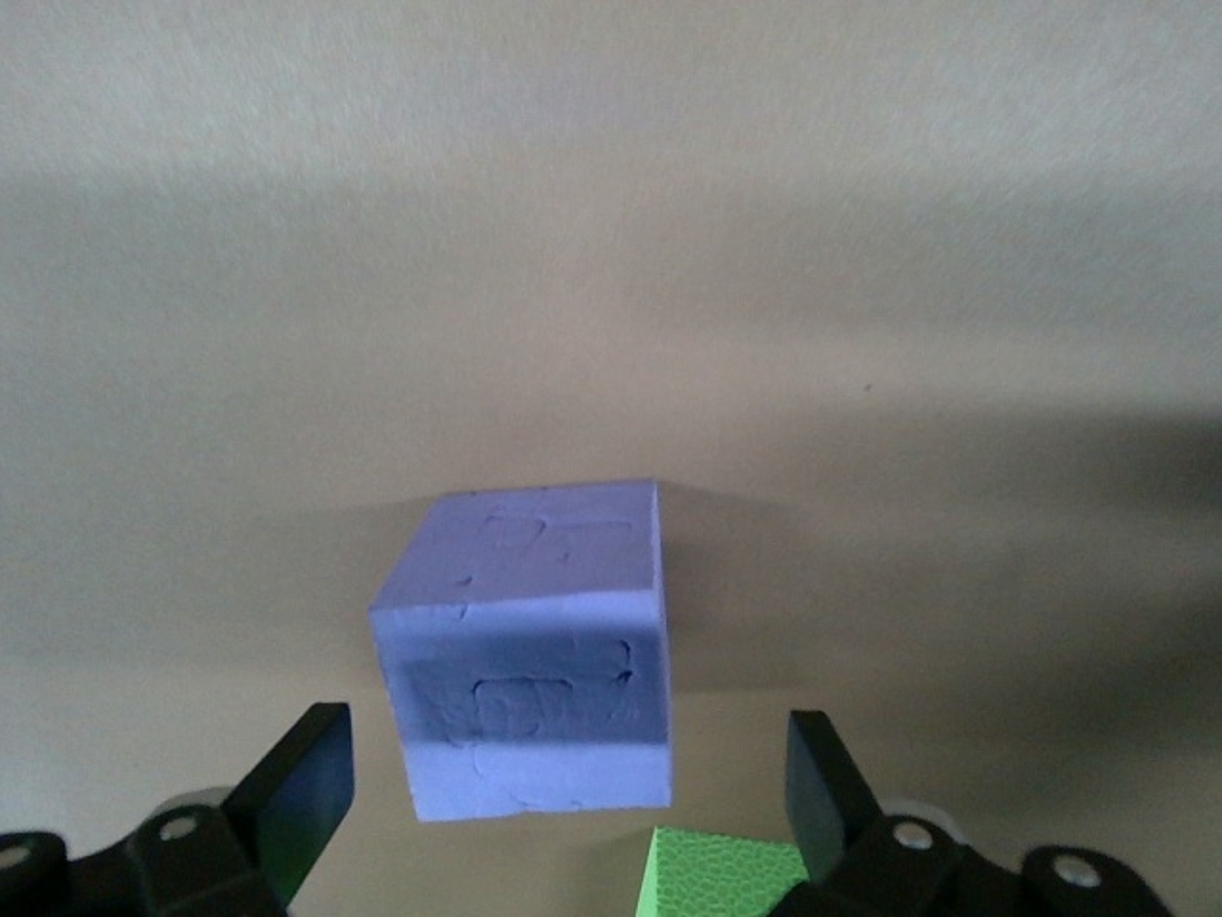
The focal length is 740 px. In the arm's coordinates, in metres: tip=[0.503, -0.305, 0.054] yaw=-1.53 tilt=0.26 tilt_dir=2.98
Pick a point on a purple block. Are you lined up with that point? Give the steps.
Purple block: at (520, 612)
Going straight down, the gripper lands at: (571, 742)
Gap right in the image ≈ -0.010 m
Gap up in the image ≈ 0.033 m
Image right, in the arm's axes = (cos(yaw), sin(yaw)) = (cos(-1.53), sin(-1.53)) = (0.041, -0.999)
Image up, in the arm's axes = (-sin(yaw), cos(yaw)) = (0.999, 0.041)
Move = gap right × image right + gap up × image up = -0.010 × (0.041, -0.999) + 0.033 × (0.999, 0.041) = (0.033, 0.011) m
New position = tip + move = (0.503, -0.305) + (0.033, 0.011) = (0.536, -0.294) m
Length of the move = √(0.033² + 0.011²) = 0.035 m
Lined up (within 0.02 m)? 0.035 ≥ 0.02, so no
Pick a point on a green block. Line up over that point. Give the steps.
Green block: at (697, 874)
Going straight down, the gripper lands at: (571, 742)
Gap right in the image ≈ 0.032 m
Gap up in the image ≈ -0.090 m
Image right, in the arm's axes = (cos(yaw), sin(yaw)) = (cos(-1.53), sin(-1.53)) = (0.041, -0.999)
Image up, in the arm's axes = (-sin(yaw), cos(yaw)) = (0.999, 0.041)
Move = gap right × image right + gap up × image up = 0.032 × (0.041, -0.999) + (-0.090) × (0.999, 0.041) = (-0.089, -0.036) m
New position = tip + move = (0.503, -0.305) + (-0.089, -0.036) = (0.414, -0.341) m
Length of the move = √((-0.089)² + (-0.036)²) = 0.096 m
Lined up before the move (within 0.02 m)? 0.096 ≥ 0.02, so no
